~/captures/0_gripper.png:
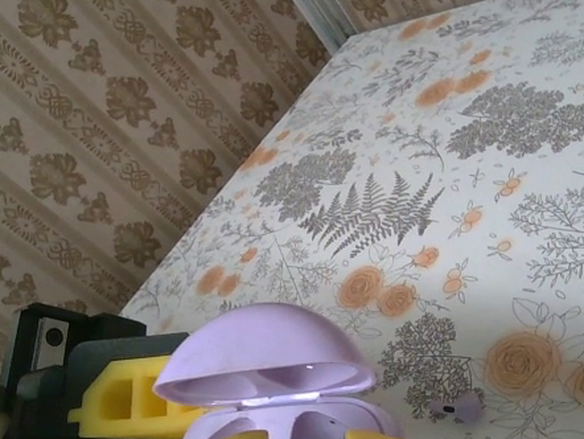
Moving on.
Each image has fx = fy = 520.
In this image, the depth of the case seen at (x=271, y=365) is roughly 9 centimetres.
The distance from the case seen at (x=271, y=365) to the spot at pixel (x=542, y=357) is 23 centimetres.
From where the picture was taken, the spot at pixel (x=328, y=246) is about 47 centimetres away.
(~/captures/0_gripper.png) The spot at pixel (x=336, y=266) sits 44 centimetres from the camera.
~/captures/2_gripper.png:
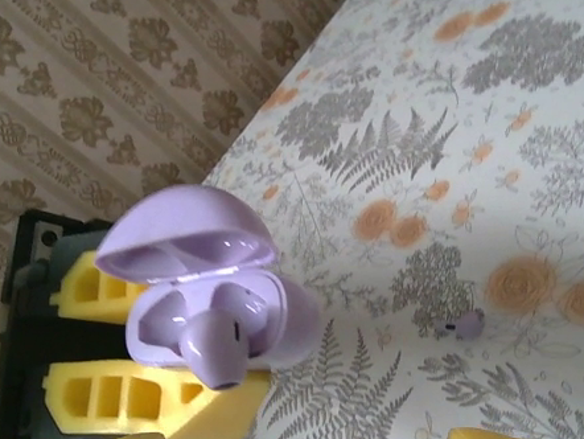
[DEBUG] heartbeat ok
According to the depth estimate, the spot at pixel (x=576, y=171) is 32 centimetres from the camera.
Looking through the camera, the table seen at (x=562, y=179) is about 33 centimetres away.
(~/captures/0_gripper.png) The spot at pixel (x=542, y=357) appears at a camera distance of 27 centimetres.
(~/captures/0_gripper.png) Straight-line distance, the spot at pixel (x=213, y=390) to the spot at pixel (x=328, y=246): 36 centimetres.
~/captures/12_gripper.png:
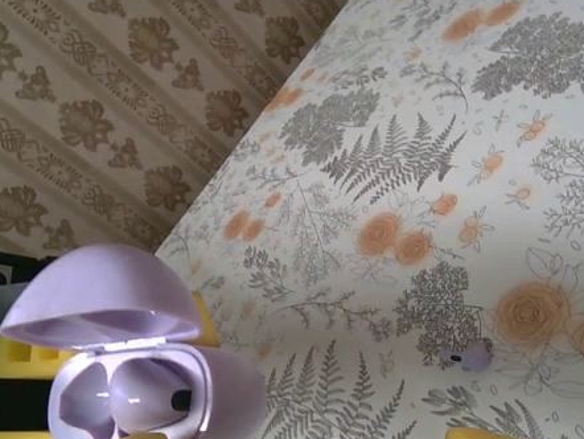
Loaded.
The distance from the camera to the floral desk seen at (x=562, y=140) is 34 centimetres.
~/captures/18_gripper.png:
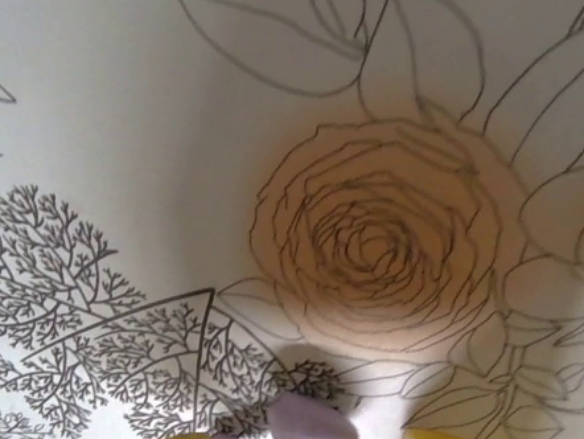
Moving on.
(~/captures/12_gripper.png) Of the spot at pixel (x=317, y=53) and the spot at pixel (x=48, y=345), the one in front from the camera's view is the spot at pixel (x=48, y=345).
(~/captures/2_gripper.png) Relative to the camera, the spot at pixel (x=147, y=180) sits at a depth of 76 centimetres.
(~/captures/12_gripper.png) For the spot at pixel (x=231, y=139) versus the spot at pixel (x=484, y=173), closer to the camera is the spot at pixel (x=484, y=173).
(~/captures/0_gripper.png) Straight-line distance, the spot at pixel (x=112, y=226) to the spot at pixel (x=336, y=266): 40 centimetres.
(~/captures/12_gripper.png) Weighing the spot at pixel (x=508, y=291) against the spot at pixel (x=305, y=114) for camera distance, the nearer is the spot at pixel (x=508, y=291).
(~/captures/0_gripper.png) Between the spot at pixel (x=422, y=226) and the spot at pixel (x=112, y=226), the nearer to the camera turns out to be the spot at pixel (x=422, y=226).
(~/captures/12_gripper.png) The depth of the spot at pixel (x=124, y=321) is 9 centimetres.
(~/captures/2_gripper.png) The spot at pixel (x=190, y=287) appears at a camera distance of 12 centimetres.
